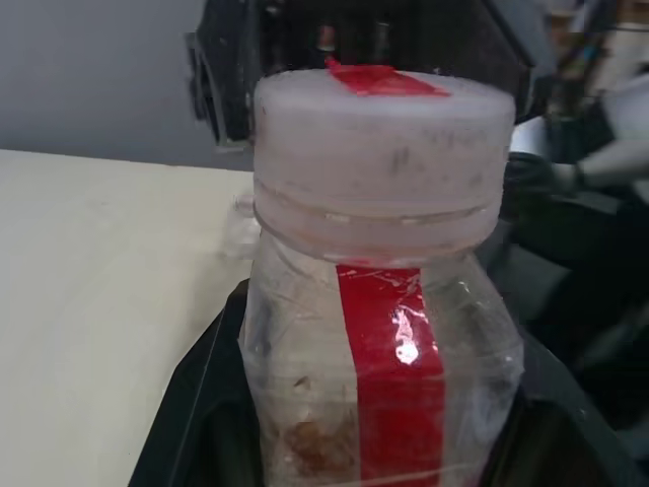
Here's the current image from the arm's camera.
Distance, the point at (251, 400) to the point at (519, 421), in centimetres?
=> 4.1 centimetres
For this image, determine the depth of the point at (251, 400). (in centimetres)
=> 6.1 centimetres
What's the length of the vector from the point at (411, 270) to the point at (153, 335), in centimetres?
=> 32.3 centimetres
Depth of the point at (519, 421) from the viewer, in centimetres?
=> 6.0 centimetres
